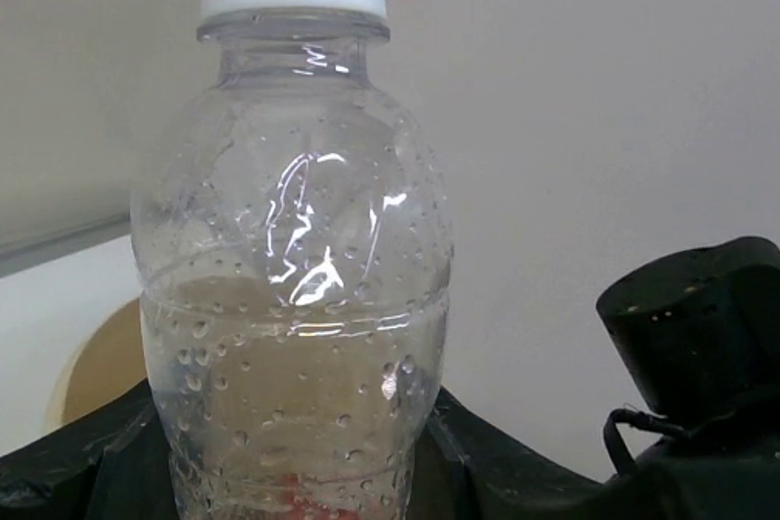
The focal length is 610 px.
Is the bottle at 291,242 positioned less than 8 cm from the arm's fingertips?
yes

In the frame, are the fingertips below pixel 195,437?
no

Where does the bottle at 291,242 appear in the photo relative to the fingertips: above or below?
above

